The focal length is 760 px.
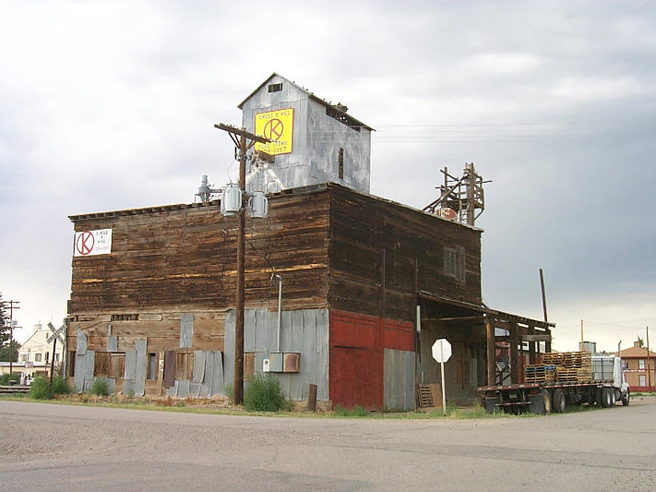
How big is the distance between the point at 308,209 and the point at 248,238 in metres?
3.16

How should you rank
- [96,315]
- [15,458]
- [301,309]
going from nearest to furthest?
[15,458] → [301,309] → [96,315]

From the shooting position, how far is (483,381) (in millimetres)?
41185

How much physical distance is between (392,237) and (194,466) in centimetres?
2331

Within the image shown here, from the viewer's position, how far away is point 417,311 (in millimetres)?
33956

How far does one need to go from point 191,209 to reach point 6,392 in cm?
1736

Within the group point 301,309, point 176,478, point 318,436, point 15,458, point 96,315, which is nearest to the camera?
point 176,478

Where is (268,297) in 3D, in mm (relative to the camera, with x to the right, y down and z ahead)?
(-2450, 2111, 30952)

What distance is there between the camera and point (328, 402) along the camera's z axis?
28642mm

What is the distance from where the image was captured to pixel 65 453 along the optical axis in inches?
498

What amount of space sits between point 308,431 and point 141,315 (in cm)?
1883

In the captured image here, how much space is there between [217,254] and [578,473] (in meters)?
23.7

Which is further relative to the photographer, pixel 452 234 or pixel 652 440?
pixel 452 234

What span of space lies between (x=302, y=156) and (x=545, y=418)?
70.1 feet

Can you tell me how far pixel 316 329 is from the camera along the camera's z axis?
29.3 m

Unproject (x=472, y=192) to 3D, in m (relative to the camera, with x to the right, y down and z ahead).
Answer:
(11.00, -4.06, 57.31)

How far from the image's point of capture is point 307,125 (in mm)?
41265

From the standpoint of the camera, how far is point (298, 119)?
41.5 metres

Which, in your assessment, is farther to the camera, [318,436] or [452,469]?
[318,436]

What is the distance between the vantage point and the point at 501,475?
33.8 feet

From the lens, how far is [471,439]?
50.9 ft

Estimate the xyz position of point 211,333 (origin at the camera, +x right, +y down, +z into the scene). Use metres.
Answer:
(-4.92, 3.71, 32.06)

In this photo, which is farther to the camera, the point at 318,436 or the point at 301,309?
the point at 301,309
